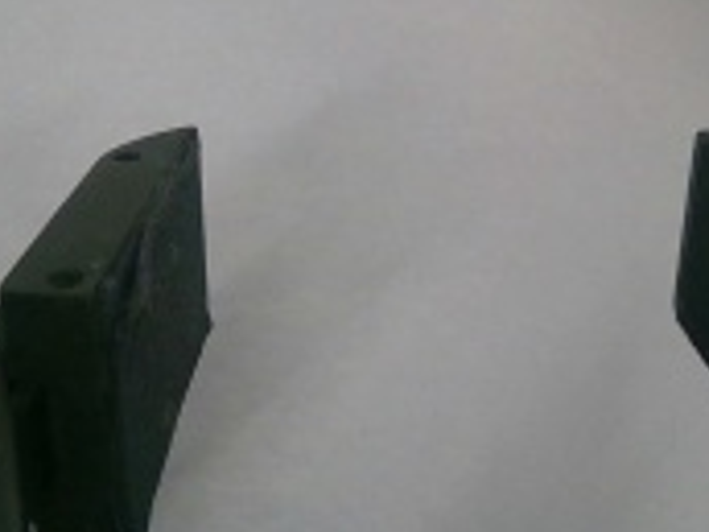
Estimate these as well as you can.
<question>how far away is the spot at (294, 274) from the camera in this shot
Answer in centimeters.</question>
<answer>Roughly 14.8 cm.</answer>
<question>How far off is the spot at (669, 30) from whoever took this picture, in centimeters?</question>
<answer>It's roughly 19.5 cm from the lens.</answer>
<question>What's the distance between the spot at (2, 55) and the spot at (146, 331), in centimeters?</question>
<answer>My estimate is 8.3 cm.</answer>
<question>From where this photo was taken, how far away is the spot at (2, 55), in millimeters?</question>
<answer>The depth is 143 mm.</answer>
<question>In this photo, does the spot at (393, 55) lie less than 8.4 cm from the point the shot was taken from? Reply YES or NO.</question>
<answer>NO</answer>
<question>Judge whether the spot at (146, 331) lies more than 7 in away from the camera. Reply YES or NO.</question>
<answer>NO</answer>
